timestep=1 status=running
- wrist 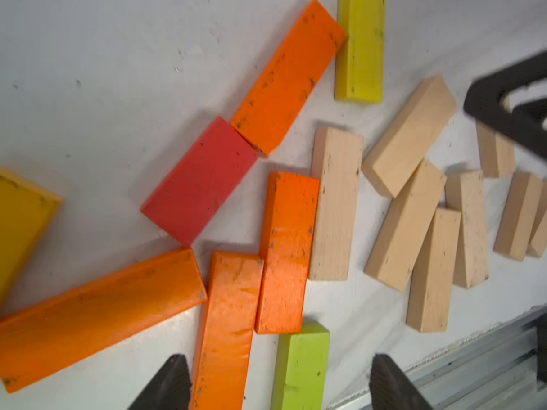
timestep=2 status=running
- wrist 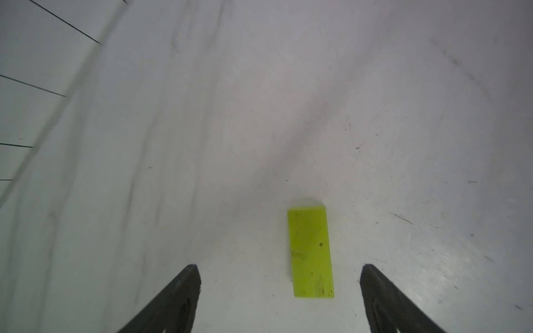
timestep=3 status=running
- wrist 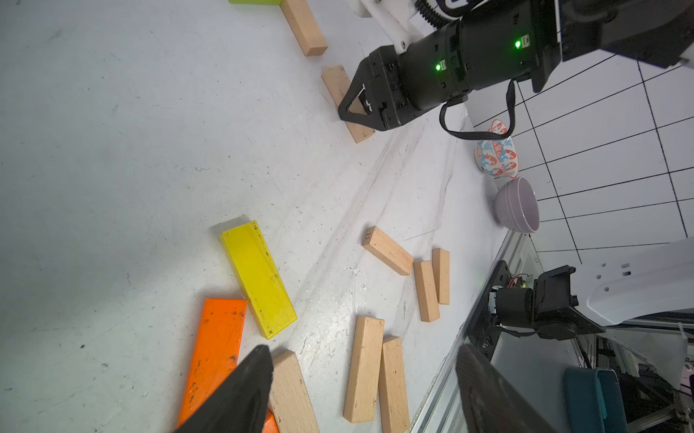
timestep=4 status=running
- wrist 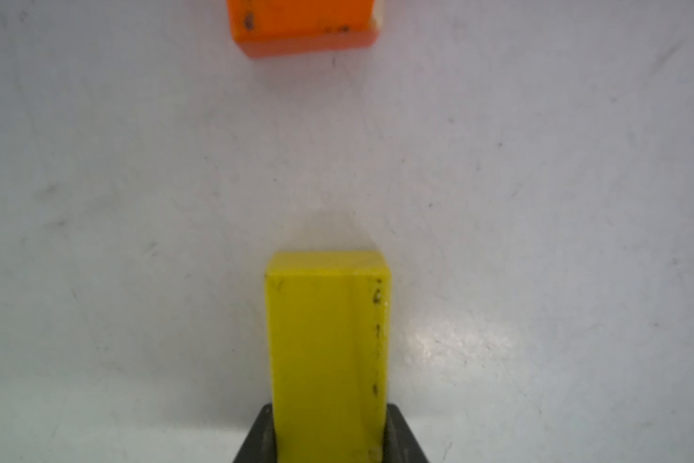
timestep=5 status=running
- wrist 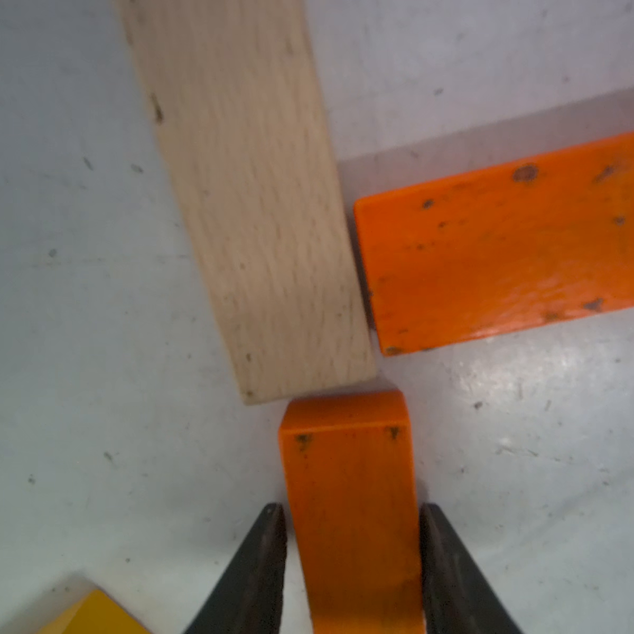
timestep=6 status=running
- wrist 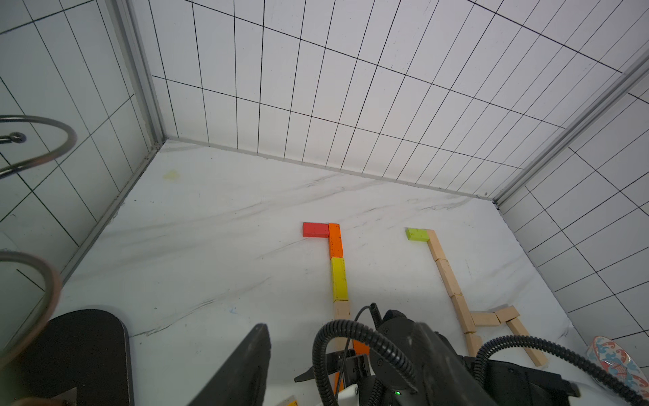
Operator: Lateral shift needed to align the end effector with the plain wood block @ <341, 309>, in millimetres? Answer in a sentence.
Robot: My estimate is 12 millimetres right.
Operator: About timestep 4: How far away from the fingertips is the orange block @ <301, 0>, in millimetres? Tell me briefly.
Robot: approx 98 millimetres
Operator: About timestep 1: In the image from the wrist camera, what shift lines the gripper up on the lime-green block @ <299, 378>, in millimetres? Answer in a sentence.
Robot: Move the gripper 17 millimetres right and 90 millimetres down.
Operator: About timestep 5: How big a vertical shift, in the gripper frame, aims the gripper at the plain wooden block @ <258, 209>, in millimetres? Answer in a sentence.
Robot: Go 76 millimetres up.
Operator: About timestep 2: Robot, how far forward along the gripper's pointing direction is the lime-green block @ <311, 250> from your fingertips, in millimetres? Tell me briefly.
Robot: Roughly 32 millimetres ahead of the tips.
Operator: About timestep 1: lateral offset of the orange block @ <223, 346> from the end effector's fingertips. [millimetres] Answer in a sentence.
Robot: I'd say 27 millimetres left.
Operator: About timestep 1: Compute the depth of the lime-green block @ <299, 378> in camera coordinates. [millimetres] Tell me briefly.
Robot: Around 187 millimetres.
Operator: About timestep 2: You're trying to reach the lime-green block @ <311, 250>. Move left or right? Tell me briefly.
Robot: Right, judging by the image.
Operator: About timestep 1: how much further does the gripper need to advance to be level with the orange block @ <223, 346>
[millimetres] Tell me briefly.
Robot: 50 millimetres in the pointing direction.
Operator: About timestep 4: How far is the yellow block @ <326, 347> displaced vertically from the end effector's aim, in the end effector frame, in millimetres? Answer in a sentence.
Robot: The yellow block @ <326, 347> is 34 millimetres up.
